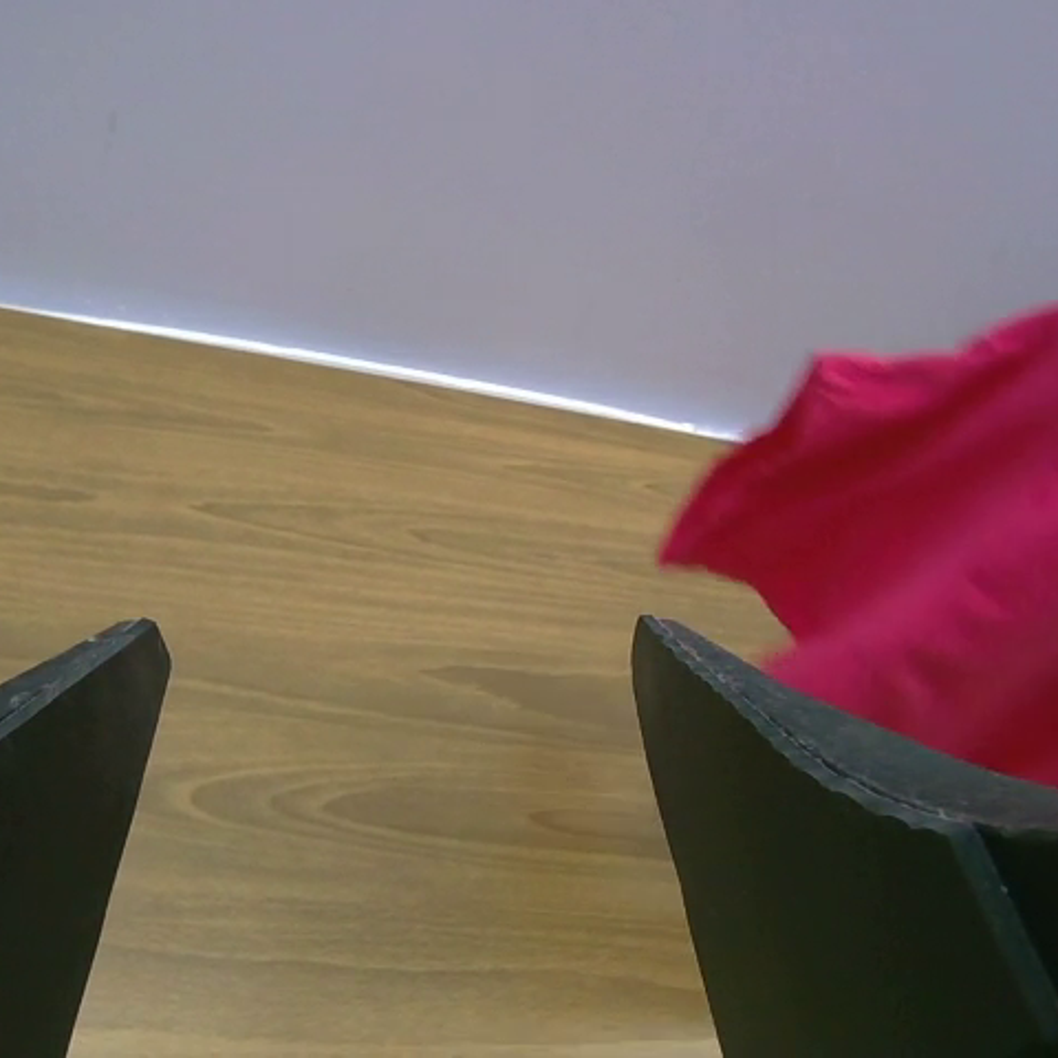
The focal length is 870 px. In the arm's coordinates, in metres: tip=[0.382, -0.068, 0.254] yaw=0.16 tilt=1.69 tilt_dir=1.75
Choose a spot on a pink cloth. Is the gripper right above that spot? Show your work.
Pink cloth: at (966, 461)
Where the gripper would land: (266, 1043)
Offset right in the image ≈ 0.163 m
Offset up in the image ≈ 0.093 m
Image right, in the arm's axes = (cos(yaw), sin(yaw)) = (cos(0.16), sin(0.16)) = (0.987, 0.159)
Image up, in the arm's axes = (-sin(yaw), cos(yaw)) = (-0.159, 0.987)
Move = offset right × image right + offset up × image up = 0.163 × (0.987, 0.159) + 0.093 × (-0.159, 0.987) = (0.146, 0.118) m
New position = tip + move = (0.382, -0.068) + (0.146, 0.118) = (0.528, 0.050) m
Length of the move = √(0.146² + 0.118²) = 0.188 m
Lined up (within 0.02 m)? 0.188 ≥ 0.02, so no
